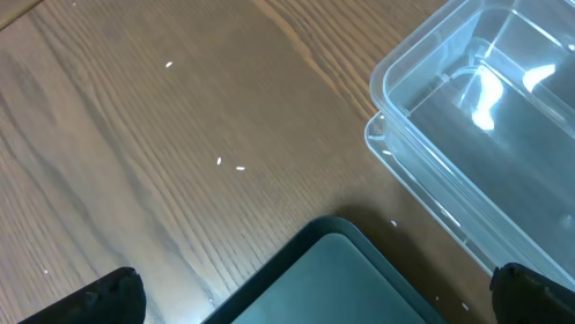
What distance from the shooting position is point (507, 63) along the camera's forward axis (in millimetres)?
298

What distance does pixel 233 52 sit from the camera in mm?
366

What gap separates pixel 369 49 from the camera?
0.34 m

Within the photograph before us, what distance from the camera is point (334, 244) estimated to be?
0.986ft

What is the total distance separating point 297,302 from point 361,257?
0.200 ft

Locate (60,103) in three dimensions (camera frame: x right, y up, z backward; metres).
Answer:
(-0.224, 0.058, -0.387)

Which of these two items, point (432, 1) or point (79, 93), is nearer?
point (432, 1)

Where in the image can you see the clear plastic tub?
[532, 118]

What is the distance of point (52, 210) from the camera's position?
358mm

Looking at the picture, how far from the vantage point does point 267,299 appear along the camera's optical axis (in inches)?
11.82

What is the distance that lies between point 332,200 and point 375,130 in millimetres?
71

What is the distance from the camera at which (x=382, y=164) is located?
0.31 meters

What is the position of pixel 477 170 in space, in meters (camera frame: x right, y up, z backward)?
(0.156, -0.007, -0.297)

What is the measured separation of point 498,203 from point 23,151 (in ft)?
1.43

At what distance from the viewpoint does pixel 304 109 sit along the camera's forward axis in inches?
13.30

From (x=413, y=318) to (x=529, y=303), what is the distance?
0.23 m

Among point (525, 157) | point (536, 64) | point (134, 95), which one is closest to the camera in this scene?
point (536, 64)

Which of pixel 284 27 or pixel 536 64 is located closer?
pixel 536 64

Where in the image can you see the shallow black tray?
(336, 309)
